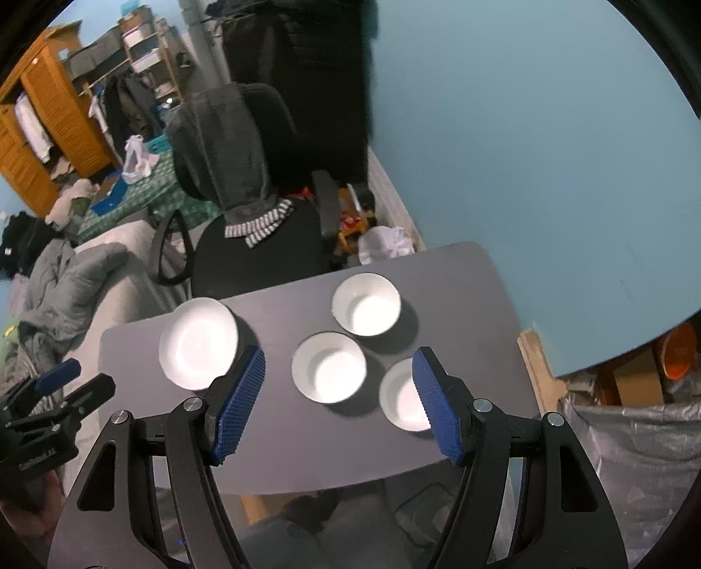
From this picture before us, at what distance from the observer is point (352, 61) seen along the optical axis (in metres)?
0.699

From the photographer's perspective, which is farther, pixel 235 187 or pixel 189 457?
pixel 235 187

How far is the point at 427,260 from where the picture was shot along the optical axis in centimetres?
49.5

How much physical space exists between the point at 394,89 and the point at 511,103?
0.472 meters

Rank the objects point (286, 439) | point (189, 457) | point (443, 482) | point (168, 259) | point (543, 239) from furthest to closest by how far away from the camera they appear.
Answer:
point (168, 259) > point (443, 482) > point (286, 439) > point (543, 239) > point (189, 457)

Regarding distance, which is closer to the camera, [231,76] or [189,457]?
[189,457]

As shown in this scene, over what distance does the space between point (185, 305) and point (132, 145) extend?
63.89 inches

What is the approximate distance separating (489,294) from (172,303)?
50.94 inches

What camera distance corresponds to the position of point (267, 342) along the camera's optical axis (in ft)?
1.484

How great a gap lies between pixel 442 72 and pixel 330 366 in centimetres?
60.2

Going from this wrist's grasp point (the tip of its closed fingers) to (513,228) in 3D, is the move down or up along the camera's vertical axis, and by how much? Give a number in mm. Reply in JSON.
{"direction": "up", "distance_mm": 134}

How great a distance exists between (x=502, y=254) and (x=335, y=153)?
0.871 m

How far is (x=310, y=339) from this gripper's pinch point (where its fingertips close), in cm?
27.5

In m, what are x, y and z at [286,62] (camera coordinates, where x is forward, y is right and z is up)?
(0.654, -0.177, 0.737)

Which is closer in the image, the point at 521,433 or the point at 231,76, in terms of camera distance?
the point at 521,433

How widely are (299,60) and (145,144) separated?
1.337 m

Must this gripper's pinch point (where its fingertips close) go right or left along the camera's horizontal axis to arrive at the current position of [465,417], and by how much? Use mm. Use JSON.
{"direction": "right", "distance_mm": 38}

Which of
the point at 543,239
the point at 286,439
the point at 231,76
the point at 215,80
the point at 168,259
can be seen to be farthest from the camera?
the point at 215,80

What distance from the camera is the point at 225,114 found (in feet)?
2.037

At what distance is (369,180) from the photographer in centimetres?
122.1

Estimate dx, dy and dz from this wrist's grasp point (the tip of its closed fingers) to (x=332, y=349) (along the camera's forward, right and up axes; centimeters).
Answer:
(29.8, -1.3, -6.7)

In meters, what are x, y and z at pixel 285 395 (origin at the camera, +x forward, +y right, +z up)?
(0.409, -0.090, -0.181)

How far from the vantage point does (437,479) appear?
0.822 metres

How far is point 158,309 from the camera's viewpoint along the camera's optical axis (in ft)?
3.349

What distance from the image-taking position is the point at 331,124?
934 mm

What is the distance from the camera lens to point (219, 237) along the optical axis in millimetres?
845

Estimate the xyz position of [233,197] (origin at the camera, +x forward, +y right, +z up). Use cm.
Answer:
(82.8, -35.9, 29.6)
